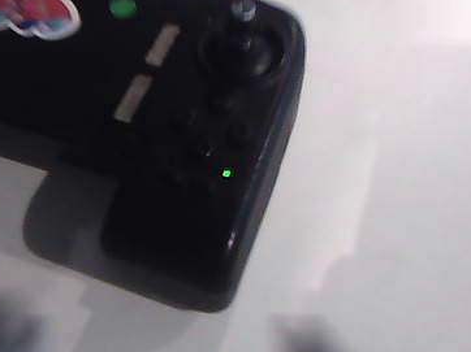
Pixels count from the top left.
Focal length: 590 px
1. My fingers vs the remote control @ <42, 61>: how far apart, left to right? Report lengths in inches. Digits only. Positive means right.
-2.1
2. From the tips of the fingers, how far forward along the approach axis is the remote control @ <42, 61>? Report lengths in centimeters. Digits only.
12.0
